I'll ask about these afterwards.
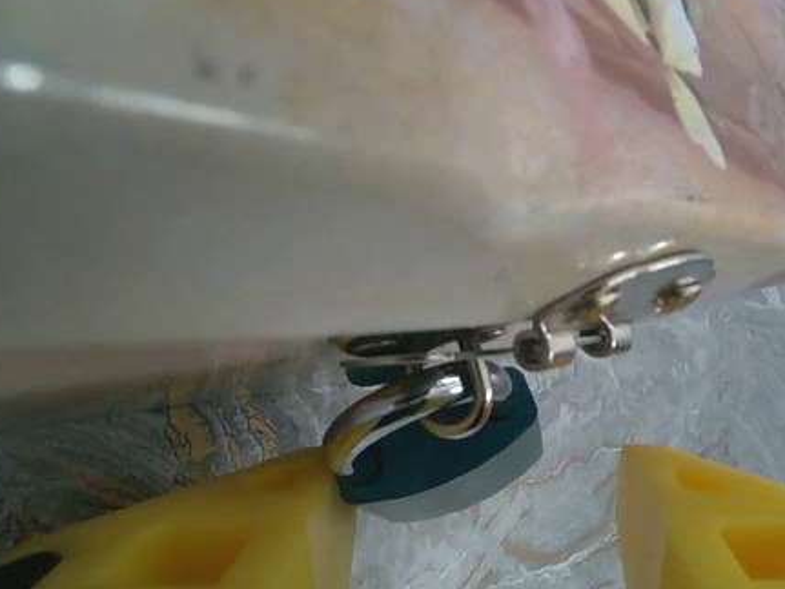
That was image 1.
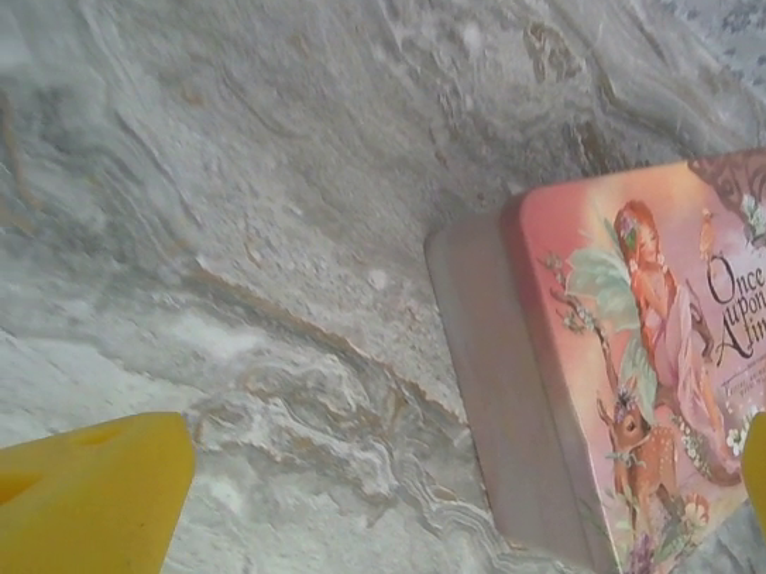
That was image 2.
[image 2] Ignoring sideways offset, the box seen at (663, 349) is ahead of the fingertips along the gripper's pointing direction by 14.7 centimeters.
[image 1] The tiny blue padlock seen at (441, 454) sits 1.6 centimeters from the gripper's fingertips.
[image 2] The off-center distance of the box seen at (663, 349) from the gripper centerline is 9.9 centimeters right.
